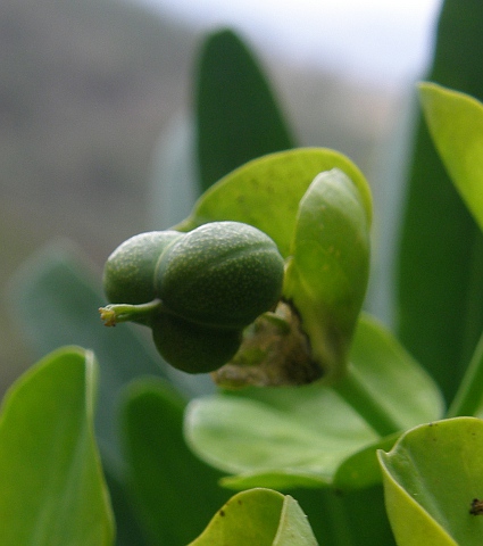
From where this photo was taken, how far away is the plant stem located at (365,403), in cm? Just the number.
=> 4.7
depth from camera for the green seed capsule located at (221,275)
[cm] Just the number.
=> 3.8
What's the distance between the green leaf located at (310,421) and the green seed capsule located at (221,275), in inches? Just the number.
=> 0.7
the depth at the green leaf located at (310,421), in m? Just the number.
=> 0.054
